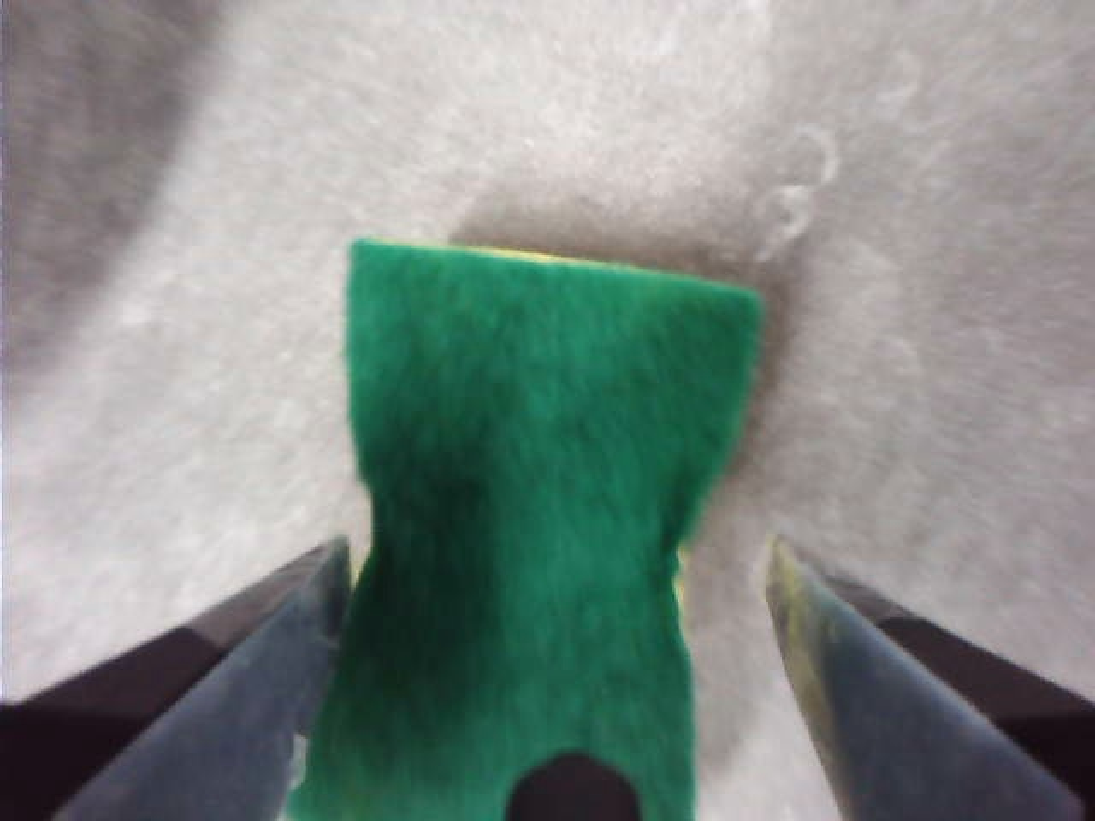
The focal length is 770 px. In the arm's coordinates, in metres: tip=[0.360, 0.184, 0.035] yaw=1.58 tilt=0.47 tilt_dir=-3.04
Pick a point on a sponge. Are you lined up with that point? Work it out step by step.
Sponge: at (539, 496)
Spot straight below the gripper: (560, 557)
Error right in the image ~ -0.003 m
Error up in the image ~ 0.010 m
Image right, in the arm's axes = (cos(yaw), sin(yaw)) = (cos(1.58), sin(1.58)) = (-0.009, 1.000)
Image up, in the arm's axes = (-sin(yaw), cos(yaw)) = (-1.000, -0.009)
Move = error right * image right + error up * image up = -0.003 * (-0.009, 1.000) + 0.010 * (-1.000, -0.009) = (-0.010, -0.003) m
New position = tip + move = (0.360, 0.184) + (-0.010, -0.003) = (0.350, 0.181) m
Distance to move = sqrt((-0.010)**2 + (-0.003)**2) = 0.010 m
Lined up (within 0.02 m)? 0.010 < 0.02, so yes
